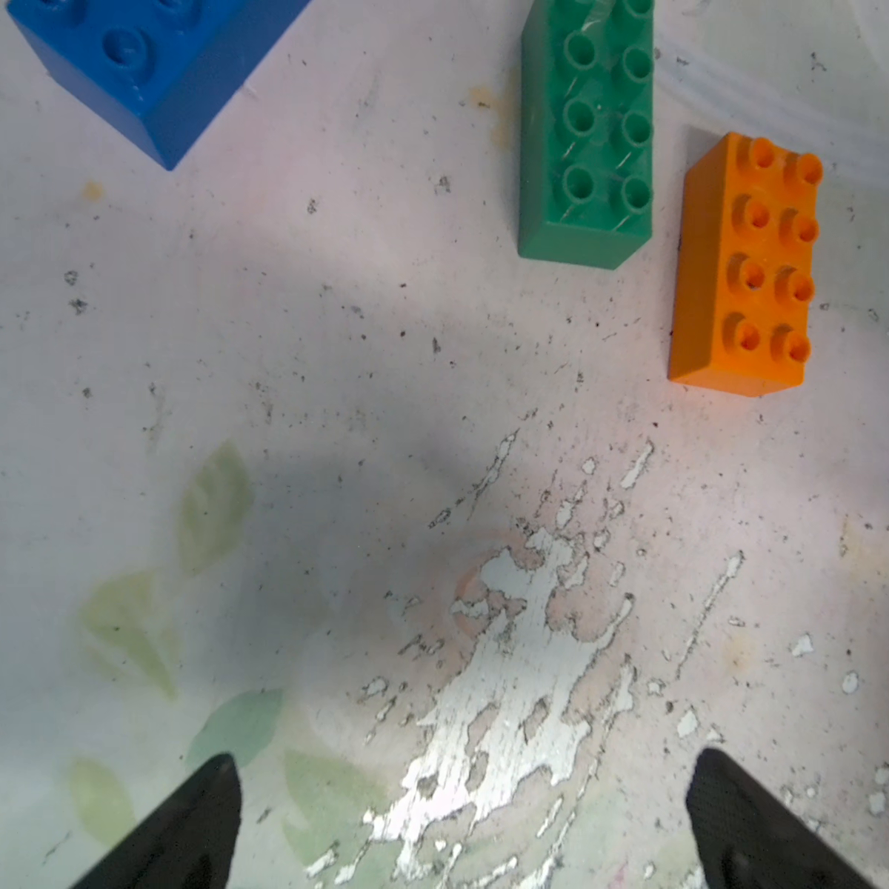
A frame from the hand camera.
A vertical partition drawn in the image halfway between the orange brick @ (741,347) and the blue brick @ (152,60) splits the picture in two. Which part holds the blue brick @ (152,60): left or right? Answer: left
If I tell someone standing where the camera is to look right of the blue brick @ (152,60) to find the orange brick @ (741,347), is that correct advice? Answer: yes
If the photo is revealed on screen with a downward wipe, which of the orange brick @ (741,347) or the green brick @ (587,41) shows up first? Answer: the green brick
To slide the green brick @ (587,41) away from the centre of the photo, which side of it should I push, right or left? Answer: left
Would tapping the green brick @ (587,41) from the left move it closer to the middle of the image? Answer: no
